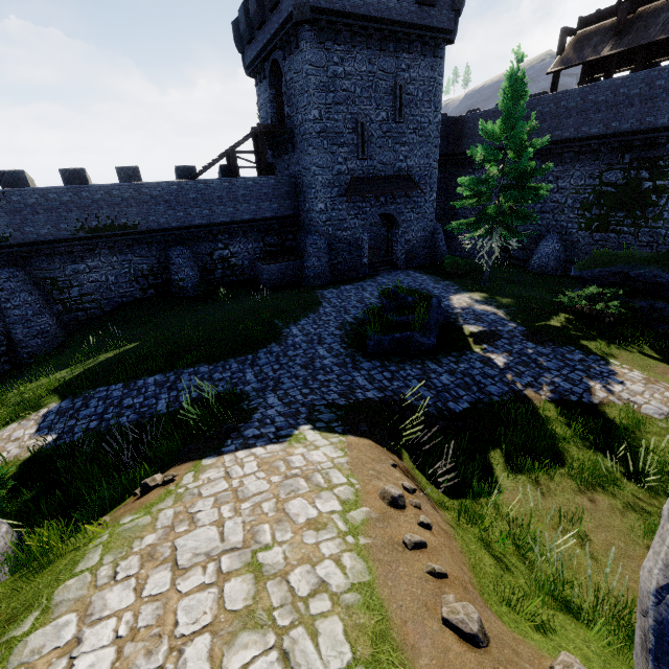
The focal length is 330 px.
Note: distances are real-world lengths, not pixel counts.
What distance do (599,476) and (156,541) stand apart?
8077mm

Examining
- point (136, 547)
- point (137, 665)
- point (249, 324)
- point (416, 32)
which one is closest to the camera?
point (137, 665)

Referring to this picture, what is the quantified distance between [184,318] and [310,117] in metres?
13.4

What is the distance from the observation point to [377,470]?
5.10 metres

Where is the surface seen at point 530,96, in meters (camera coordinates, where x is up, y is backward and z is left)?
(17.88, -25.16, -14.74)

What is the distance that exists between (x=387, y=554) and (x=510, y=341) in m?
11.7

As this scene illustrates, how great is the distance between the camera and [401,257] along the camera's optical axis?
2517 cm

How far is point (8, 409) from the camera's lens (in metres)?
10.6

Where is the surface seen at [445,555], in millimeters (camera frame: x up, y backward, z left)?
(-2321, -3512, -1169)

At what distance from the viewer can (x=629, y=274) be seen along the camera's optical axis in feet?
48.0

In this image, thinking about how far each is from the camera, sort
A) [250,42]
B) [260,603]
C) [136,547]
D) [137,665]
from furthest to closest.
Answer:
1. [250,42]
2. [136,547]
3. [260,603]
4. [137,665]

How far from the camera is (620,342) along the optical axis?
41.6 ft

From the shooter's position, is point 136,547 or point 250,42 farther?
point 250,42

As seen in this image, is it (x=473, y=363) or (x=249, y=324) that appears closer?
(x=473, y=363)

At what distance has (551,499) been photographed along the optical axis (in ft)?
21.4

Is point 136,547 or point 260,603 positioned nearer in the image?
point 260,603

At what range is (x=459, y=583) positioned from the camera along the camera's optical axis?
315cm

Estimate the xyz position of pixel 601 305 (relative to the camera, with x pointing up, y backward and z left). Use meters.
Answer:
(1.18, -13.77, -10.99)

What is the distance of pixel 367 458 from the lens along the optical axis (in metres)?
5.47

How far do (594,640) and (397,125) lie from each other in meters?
24.6

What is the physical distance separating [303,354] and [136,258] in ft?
48.1

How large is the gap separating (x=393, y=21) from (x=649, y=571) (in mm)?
25334

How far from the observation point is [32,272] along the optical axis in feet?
60.6
